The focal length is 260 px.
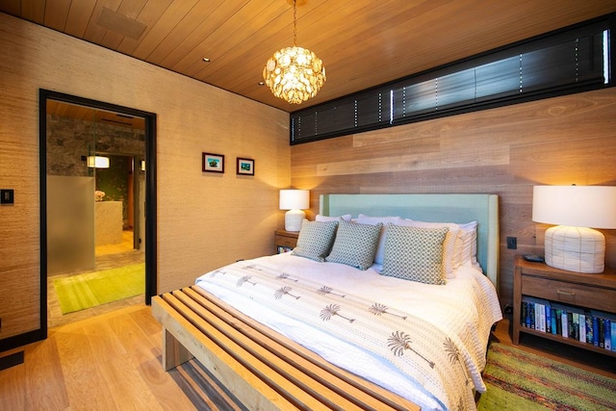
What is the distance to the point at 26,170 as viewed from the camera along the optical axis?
2166mm

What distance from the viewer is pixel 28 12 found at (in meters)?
2.07

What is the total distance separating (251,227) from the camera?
3809 mm

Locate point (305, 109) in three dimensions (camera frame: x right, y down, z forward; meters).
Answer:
(-0.04, -1.48, 4.08)

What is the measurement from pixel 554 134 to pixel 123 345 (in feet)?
13.3

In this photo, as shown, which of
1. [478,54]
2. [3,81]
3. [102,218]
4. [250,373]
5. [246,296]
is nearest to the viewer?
[250,373]

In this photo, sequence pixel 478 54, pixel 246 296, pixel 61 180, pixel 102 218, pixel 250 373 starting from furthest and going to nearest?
pixel 102 218 → pixel 61 180 → pixel 478 54 → pixel 246 296 → pixel 250 373

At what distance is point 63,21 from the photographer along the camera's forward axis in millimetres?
2172

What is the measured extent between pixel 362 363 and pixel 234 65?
295 cm

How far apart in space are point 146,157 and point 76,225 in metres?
2.18

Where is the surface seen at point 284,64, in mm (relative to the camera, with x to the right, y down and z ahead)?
(-152, -909, 1700)

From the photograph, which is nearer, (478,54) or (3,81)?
(3,81)

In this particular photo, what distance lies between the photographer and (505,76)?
7.95 ft

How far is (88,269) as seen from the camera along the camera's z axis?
164 inches

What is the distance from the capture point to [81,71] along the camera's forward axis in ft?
7.97

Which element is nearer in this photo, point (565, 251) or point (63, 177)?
point (565, 251)

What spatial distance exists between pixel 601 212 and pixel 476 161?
1002mm

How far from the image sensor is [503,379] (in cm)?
177

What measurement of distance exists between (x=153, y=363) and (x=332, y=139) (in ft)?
10.4

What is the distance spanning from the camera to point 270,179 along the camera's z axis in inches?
160

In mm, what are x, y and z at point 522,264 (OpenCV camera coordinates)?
(1740, 477, 2150)

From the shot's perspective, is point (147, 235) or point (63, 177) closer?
point (147, 235)

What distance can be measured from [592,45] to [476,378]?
2.64 meters
